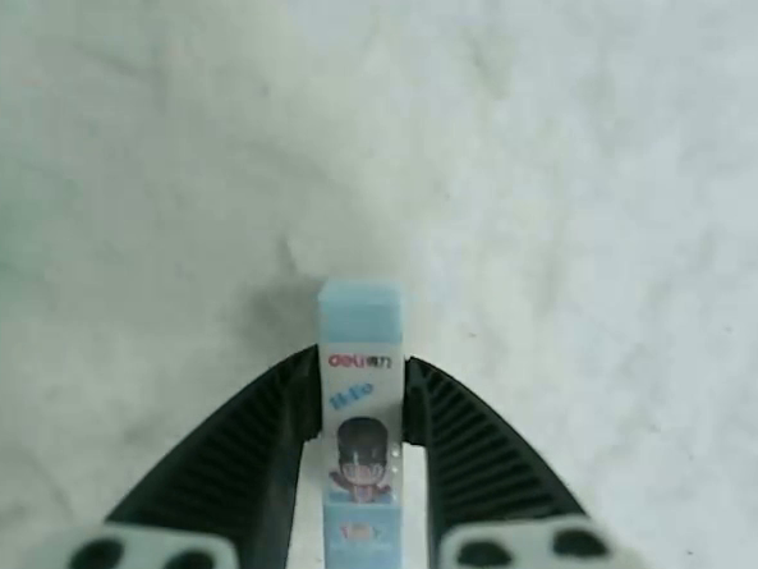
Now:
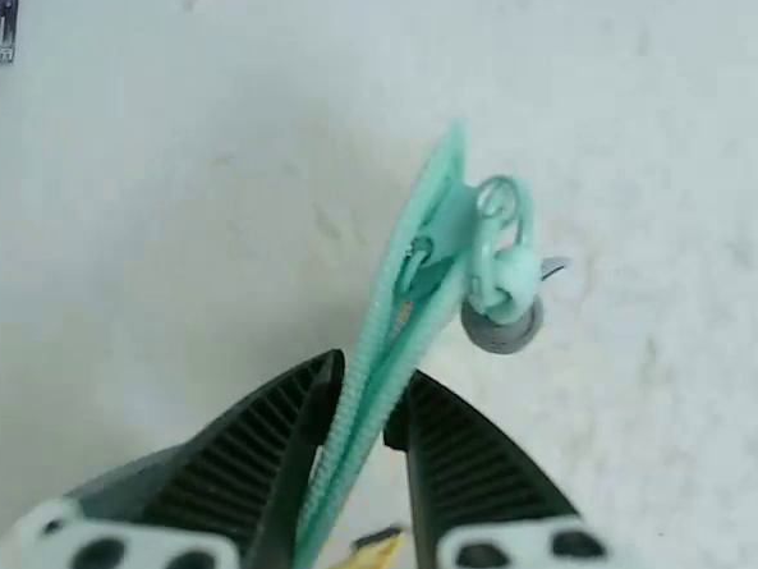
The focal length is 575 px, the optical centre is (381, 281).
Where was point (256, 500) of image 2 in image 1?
on the gripper
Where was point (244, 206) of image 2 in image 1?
out of view
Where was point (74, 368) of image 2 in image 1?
out of view
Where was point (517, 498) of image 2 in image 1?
on the gripper
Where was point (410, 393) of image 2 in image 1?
on the gripper
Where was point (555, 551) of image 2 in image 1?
on the gripper
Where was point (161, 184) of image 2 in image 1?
out of view
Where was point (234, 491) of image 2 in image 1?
on the gripper
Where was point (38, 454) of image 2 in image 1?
out of view
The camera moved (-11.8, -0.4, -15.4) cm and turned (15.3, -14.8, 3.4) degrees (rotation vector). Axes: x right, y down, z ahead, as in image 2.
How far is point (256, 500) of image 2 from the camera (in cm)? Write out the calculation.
Match in image 1: it moves with the camera, so can't triangulate
Depth by eye ≈ 9.1 cm
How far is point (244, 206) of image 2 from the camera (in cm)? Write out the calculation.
Match in image 1: out of view, so can't triangulate
Depth by eye ≈ 33.9 cm
